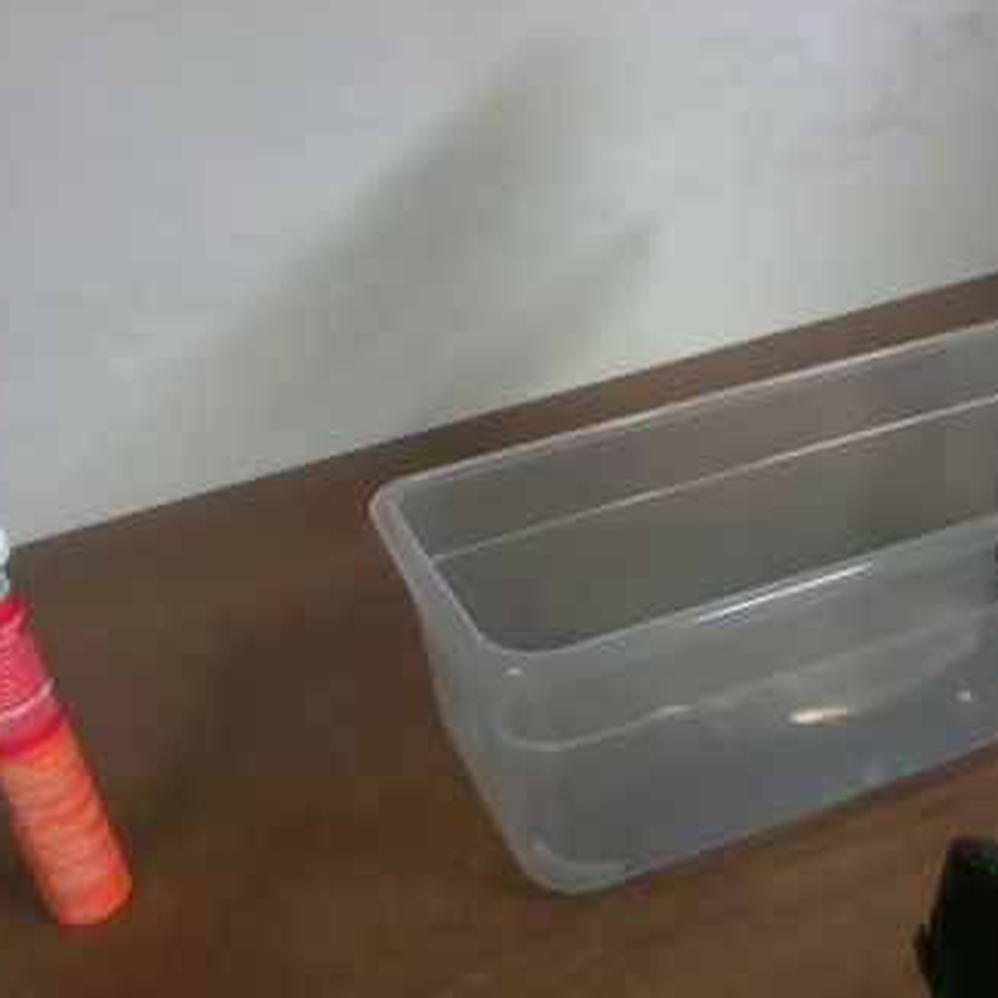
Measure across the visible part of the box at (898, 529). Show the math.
Real span: about 15.5 cm
Edges: (841, 365), (974, 746)
Span in pixels = sqrt((974 - 841)^2 + (746 - 365)^2) = 404 px
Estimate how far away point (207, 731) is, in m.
0.419
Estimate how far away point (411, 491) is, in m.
0.361
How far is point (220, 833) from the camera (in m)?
0.365
